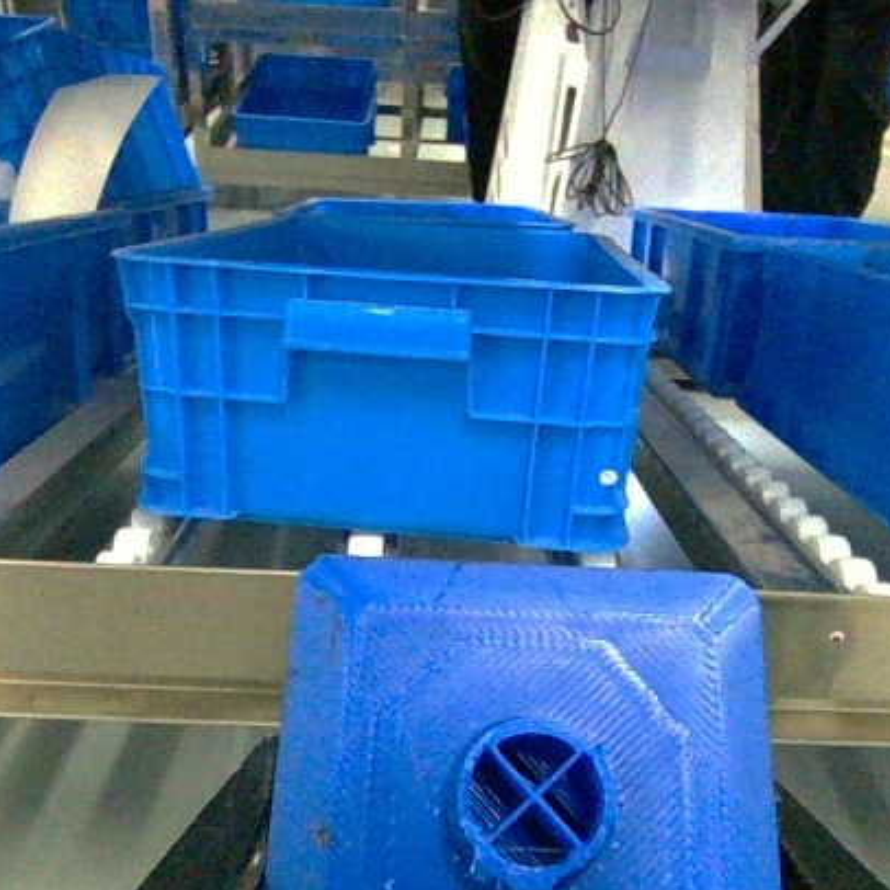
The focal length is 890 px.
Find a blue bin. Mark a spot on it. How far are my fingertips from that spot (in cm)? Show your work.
Where the fingertips would meet: at (506, 746), depth ≈ 10.0 cm
Blue bin: at (356, 373), depth ≈ 51.1 cm
Forward = object depth − fingertip depth = 51.1 − 10.0 = 41.1 cm
Right of the fingertips ≈ -5.1 cm
Down from the fingertips ≈ -12.2 cm
Distance = √(forward² + right² + down²) = √(41.1² + (-5.1)² + (-12.2)²) = 43.2 cm
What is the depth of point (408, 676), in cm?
7.3
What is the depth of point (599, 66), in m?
1.536
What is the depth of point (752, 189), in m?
1.604
